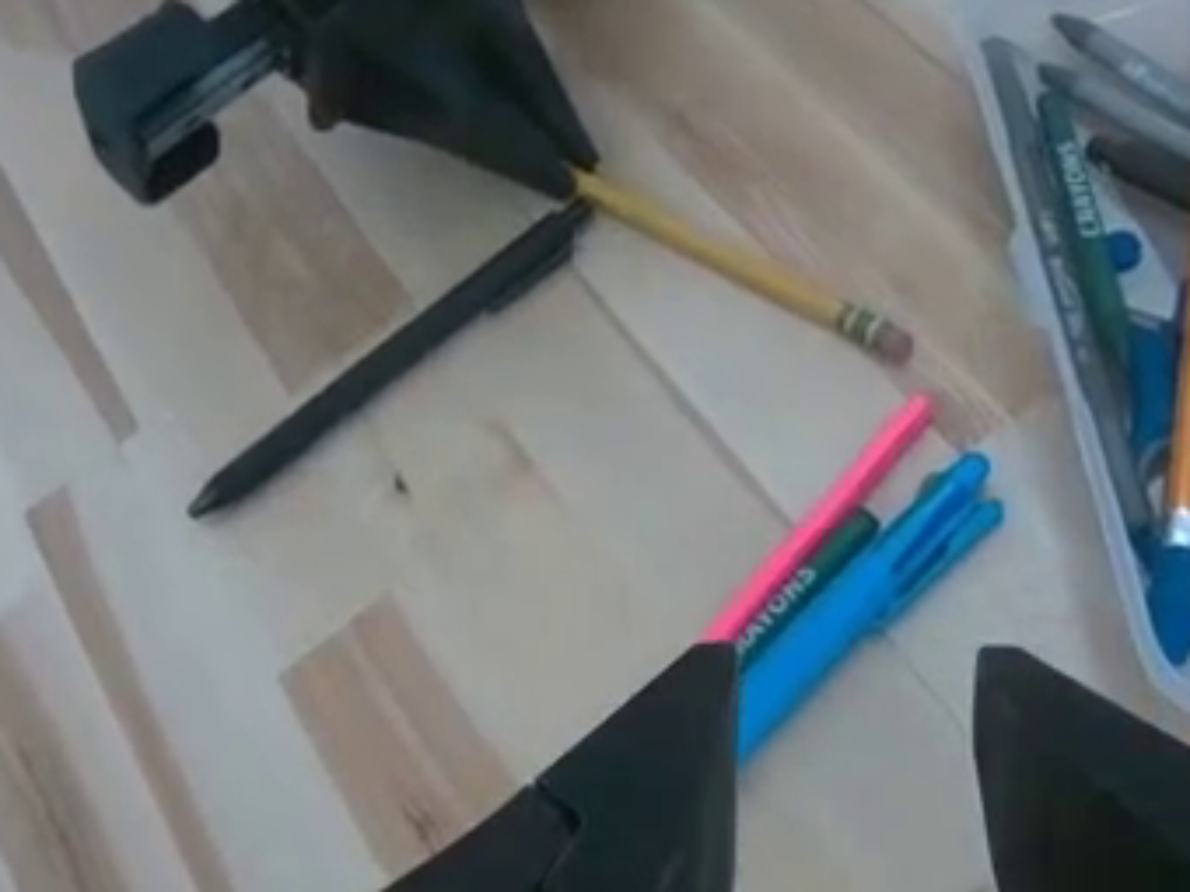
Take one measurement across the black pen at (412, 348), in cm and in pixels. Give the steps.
Actual size ~ 14.3 cm
Endpoints: (199, 515), (588, 212)
Apparent size = sqrt((588 - 199)**2 + (515 - 212)**2) = 493 px
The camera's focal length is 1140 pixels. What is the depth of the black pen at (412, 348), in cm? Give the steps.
Distance = focal length * actual size / apparent size = 1140 * 14.3 / 493 = 33.1 cm
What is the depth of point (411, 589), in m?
0.307
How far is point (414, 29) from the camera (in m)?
0.319
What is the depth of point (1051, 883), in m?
0.085
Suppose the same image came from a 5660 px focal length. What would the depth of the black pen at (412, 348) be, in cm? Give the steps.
Distance = focal length * actual size / apparent size = 5660 * 14.3 / 493 = 164.2 cm
